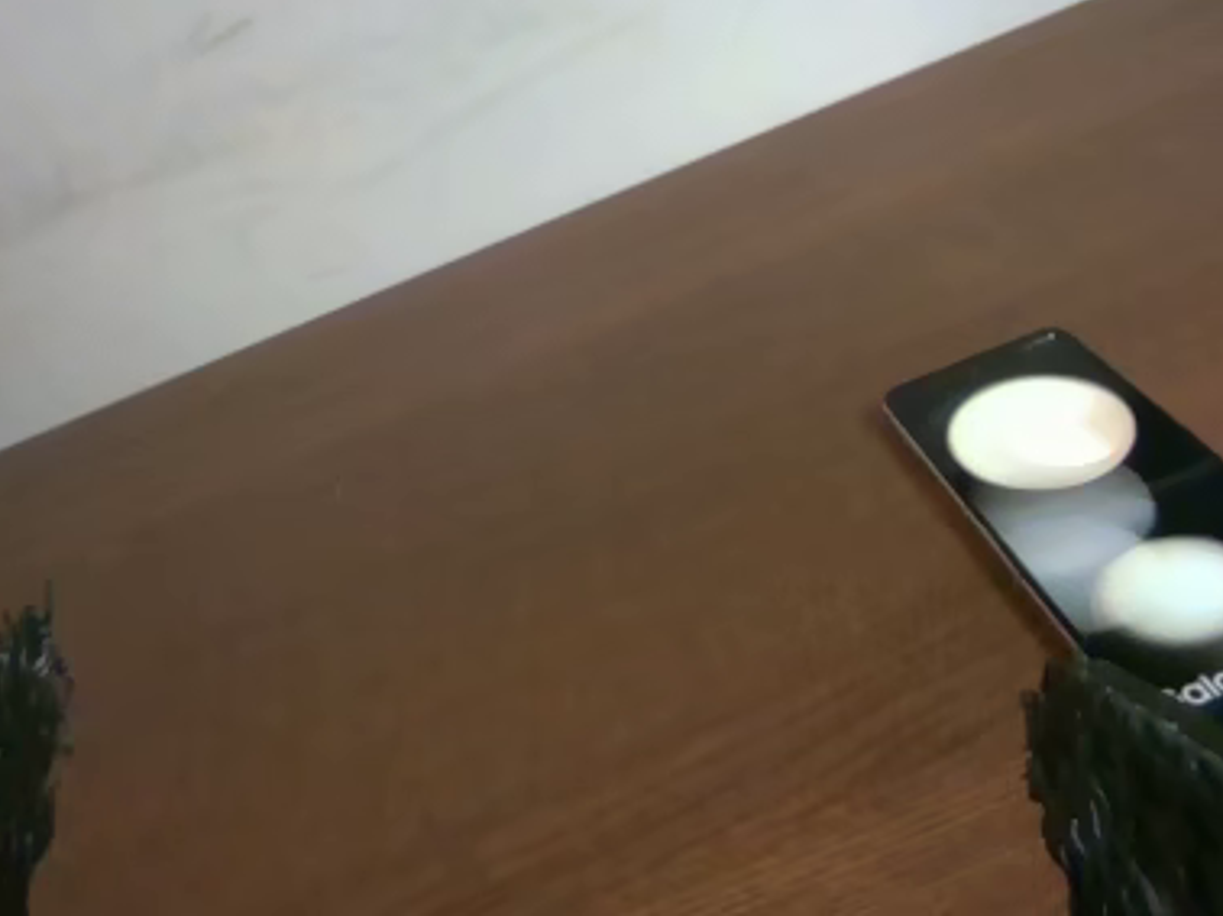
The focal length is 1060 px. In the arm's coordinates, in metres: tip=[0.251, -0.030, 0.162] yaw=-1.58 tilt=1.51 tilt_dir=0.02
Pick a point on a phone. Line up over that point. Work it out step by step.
Phone: at (1189, 580)
Spot straight below the gripper: below the image
Error right in the image ≈ 0.115 m
Error up in the image ≈ 0.143 m
Image right, in the arm's axes = (cos(yaw), sin(yaw)) = (cos(-1.58), sin(-1.58)) = (-0.009, -1.000)
Image up, in the arm's axes = (-sin(yaw), cos(yaw)) = (1.000, -0.009)
Move = error right * image right + error up * image up = 0.115 * (-0.009, -1.000) + 0.143 * (1.000, -0.009) = (0.142, -0.116) m
New position = tip + move = (0.251, -0.030) + (0.142, -0.116) = (0.393, -0.146) m
Length of the move = sqrt(0.142^2 + (-0.116)^2) = 0.183 m
Lined up before moving (within 0.02 m)? 0.183 >= 0.02, so no
